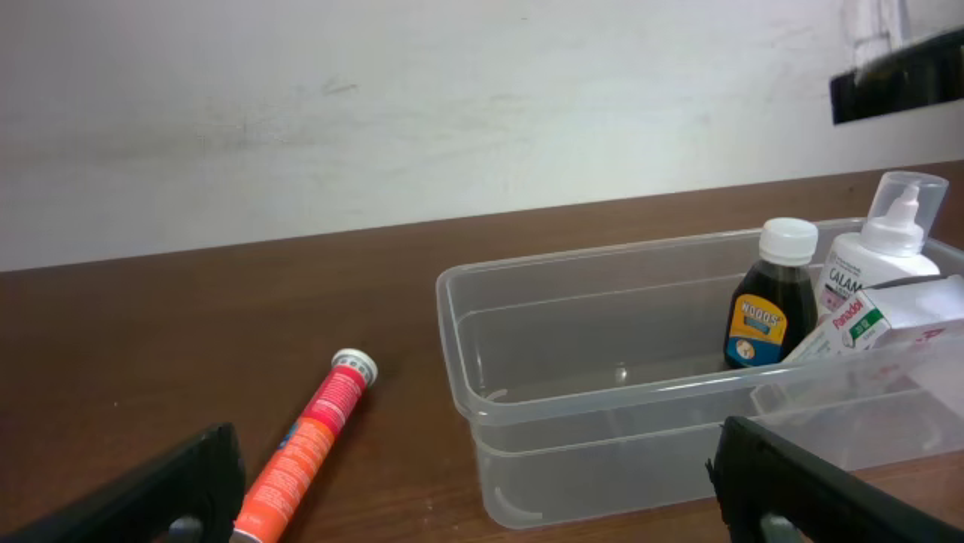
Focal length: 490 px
Would a block dropped immediately to the image-right of the white bottle at <875, 257> crowd the space between the white bottle at <875, 257> and the orange tube? Return JSON. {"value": "no"}
If a tool must reach the white bottle at <875, 257> from the side not facing the orange tube, is that right or left, from the camera's view? Return JSON. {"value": "right"}
The dark bottle at <771, 322> would end up on which side, left or right, if the picture were turned through 180°? Return JSON. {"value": "left"}
Would at least one of these be false in the camera view: 'the dark bottle at <771, 322> is left of the gripper', 'the gripper is right of the dark bottle at <771, 322>'? Return JSON. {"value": "yes"}
